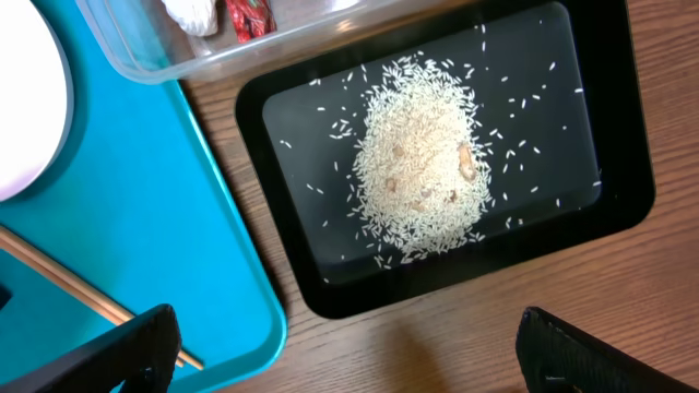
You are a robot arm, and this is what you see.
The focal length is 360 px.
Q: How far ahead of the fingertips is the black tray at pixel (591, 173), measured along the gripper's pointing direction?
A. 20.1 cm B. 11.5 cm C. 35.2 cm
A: A
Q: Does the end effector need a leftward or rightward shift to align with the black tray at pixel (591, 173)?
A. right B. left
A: A
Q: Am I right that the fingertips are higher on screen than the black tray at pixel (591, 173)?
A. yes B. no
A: B
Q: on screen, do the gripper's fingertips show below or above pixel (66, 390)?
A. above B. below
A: A
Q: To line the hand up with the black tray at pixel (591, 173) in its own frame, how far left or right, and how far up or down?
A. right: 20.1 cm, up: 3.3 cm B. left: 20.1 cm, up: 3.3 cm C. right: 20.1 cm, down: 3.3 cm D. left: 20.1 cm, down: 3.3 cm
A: C
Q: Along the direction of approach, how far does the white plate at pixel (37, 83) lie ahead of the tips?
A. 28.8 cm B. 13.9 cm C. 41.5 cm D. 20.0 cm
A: D
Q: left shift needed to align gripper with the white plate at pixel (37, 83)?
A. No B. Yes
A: B
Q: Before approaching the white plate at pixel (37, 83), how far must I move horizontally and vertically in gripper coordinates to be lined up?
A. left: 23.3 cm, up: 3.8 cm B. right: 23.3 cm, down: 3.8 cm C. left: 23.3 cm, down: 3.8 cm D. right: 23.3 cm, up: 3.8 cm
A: A
